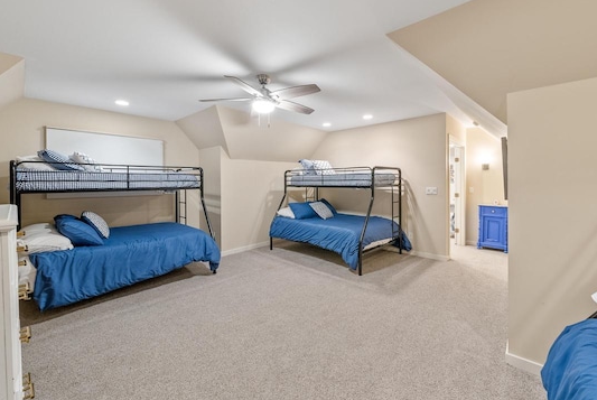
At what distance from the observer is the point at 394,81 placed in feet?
8.27

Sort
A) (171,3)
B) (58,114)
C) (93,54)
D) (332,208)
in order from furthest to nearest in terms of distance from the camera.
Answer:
1. (332,208)
2. (58,114)
3. (93,54)
4. (171,3)

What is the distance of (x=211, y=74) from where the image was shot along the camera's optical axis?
7.86 feet

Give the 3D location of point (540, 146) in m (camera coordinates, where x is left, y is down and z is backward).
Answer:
(-1.55, -0.35, -1.57)

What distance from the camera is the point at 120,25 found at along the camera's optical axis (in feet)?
5.39

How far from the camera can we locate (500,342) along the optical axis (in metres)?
1.98

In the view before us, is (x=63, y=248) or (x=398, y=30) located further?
(x=63, y=248)

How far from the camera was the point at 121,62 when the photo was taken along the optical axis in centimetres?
216

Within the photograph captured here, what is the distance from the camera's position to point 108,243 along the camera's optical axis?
2709 millimetres

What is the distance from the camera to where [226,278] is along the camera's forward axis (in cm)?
333

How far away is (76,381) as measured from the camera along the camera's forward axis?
5.53 ft

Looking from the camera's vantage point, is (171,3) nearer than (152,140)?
Yes

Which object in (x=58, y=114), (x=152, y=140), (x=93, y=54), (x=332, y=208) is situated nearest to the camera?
(x=93, y=54)

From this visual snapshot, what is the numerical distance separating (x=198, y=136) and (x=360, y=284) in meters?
3.44

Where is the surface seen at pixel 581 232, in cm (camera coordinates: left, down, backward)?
(-169, 19, -148)

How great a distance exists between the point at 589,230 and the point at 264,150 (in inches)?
161

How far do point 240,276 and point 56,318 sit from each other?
1.76 m

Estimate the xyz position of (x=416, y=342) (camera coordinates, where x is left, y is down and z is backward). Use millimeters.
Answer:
(-914, 1090, -2014)

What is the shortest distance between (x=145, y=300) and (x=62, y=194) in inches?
73.8

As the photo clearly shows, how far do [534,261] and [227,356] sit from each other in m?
2.19

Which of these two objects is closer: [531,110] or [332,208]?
[531,110]

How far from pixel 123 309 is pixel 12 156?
7.62 ft

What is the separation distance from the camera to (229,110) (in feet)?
11.8
